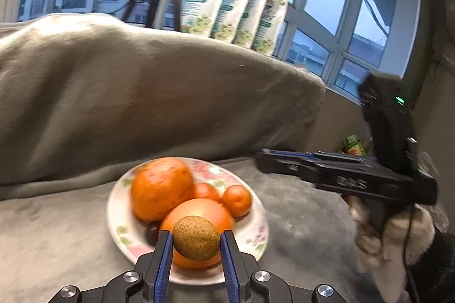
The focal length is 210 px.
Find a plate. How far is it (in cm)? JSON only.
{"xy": [127, 230], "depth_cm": 19.8}
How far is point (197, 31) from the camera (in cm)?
36.3
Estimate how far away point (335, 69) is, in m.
1.44
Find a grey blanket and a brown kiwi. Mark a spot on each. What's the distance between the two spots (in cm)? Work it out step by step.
Grey blanket: pixel (53, 103), depth: about 17.7 cm
Brown kiwi: pixel (196, 238), depth: about 11.6 cm
Difference in the image plane: about 19.3 cm
Depth difference = 17.7 - 11.6 = 6.1 cm
Total distance = sqrt(difference in the image plane^2 + depth difference^2) = sqrt(19.3^2 + 6.1^2) = 20.2 cm
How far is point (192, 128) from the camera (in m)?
0.30
